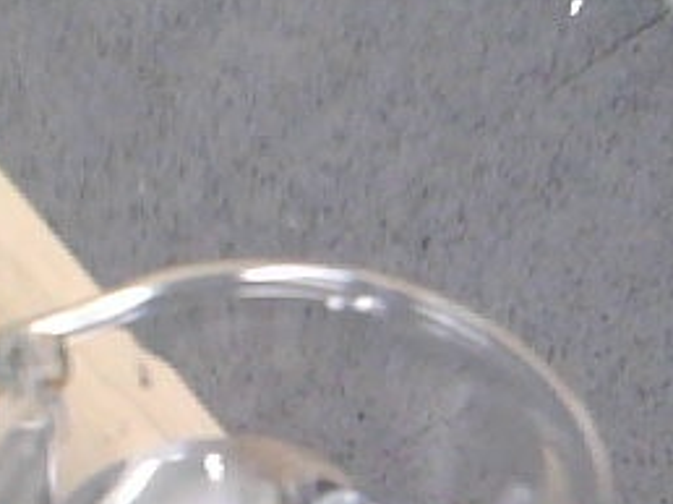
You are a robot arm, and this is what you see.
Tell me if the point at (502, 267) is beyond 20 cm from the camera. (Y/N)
Y
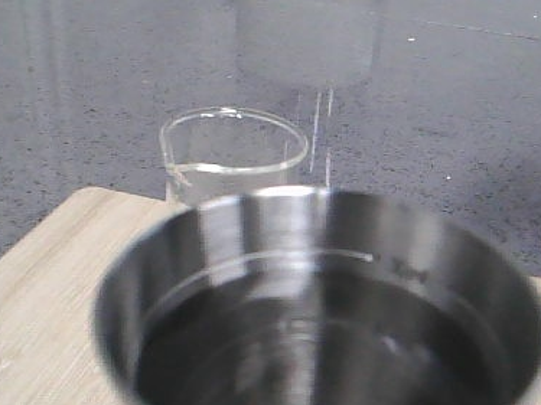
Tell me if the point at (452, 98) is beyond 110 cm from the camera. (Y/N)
N
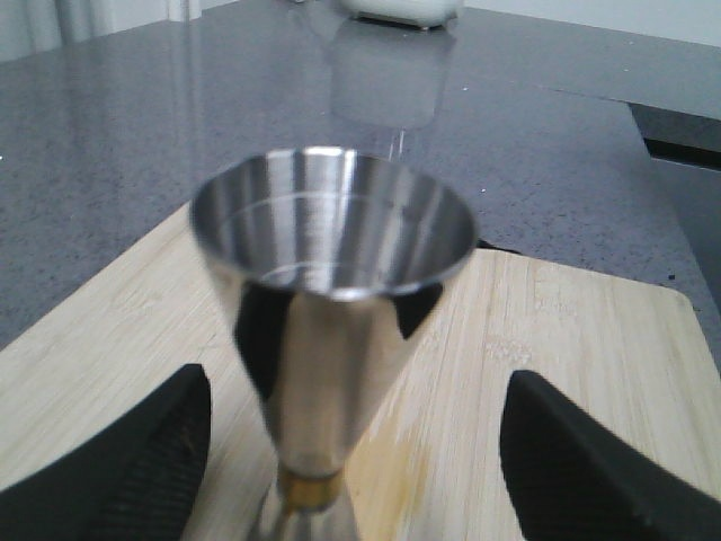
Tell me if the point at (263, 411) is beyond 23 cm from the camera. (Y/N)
N
